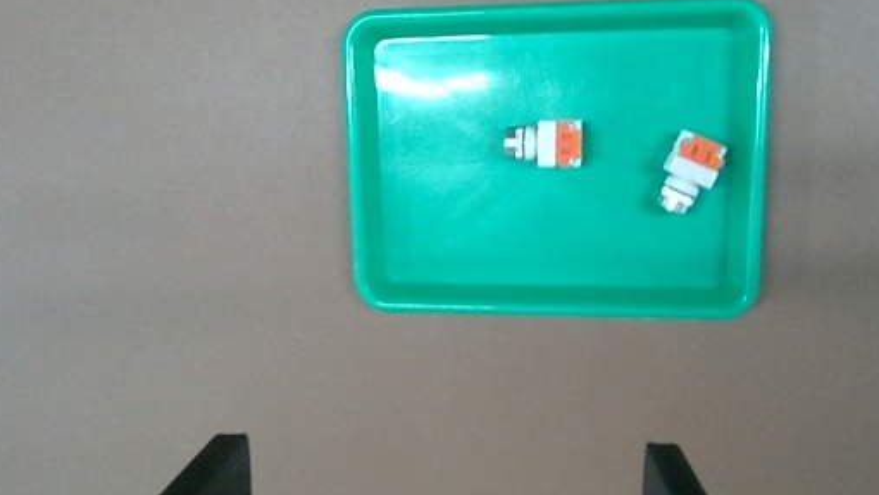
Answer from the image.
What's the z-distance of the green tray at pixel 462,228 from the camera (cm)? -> Roughly 58.4 cm.
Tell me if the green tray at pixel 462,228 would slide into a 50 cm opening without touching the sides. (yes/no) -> yes
